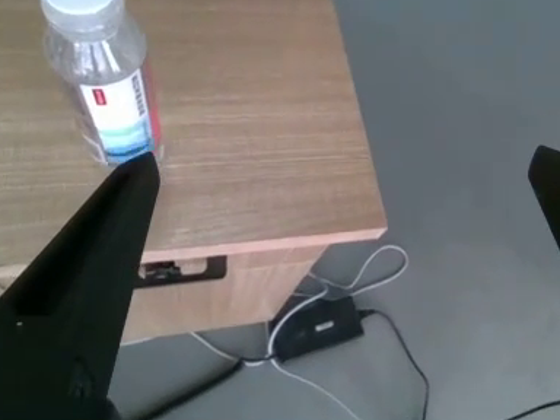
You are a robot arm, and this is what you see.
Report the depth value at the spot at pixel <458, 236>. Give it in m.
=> About 1.3 metres from the camera.
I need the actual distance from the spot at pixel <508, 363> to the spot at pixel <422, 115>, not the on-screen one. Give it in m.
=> ~0.8 metres
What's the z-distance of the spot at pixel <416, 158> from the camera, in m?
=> Roughly 1.4 metres from the viewpoint.
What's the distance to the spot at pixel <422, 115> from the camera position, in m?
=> Maybe 1.5 metres.
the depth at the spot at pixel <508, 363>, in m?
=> Maybe 1.2 metres.
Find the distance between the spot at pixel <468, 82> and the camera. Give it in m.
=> Approximately 1.5 metres.
